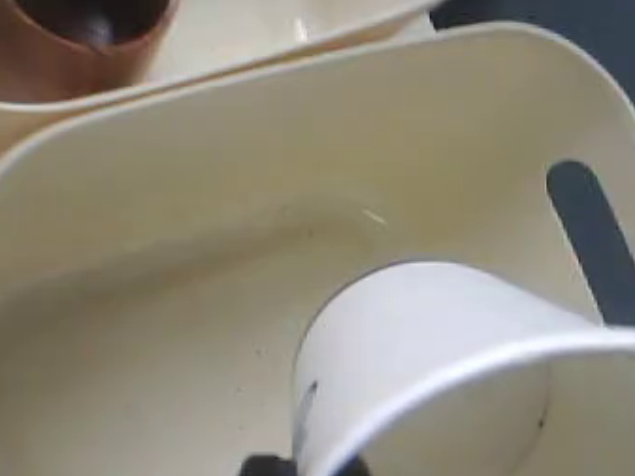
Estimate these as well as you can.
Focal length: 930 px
Quick one: the spot at pixel [439, 72] nearer the lens than the spot at pixel [66, 145]? Write 1 for yes and 0 for no. -> 0
So how far away from us is the spot at pixel [534, 230] in this picture? A rough figure will do. Use a full sentence. -> Seen from the camera, the spot at pixel [534, 230] lies at a depth of 38 cm.
Where along the depth axis is the spot at pixel [146, 213], counting from the camera? A rough figure will do. Use a full sentence. -> The distance from the camera to the spot at pixel [146, 213] is 35 cm.
Give me the depth of the spot at pixel [153, 119]. A rough figure will do. Tell me briefly. -> The spot at pixel [153, 119] sits 26 cm from the camera.
How far do you reckon the spot at pixel [146, 213] is from the spot at pixel [534, 230]? A rough figure will do. Use a full sentence. -> A straight line from the spot at pixel [146, 213] to the spot at pixel [534, 230] would be 16 cm long.
From the camera, how far is the spot at pixel [340, 213]? A rough figure will do. Use a full sentence. -> The camera is separated from the spot at pixel [340, 213] by 43 cm.
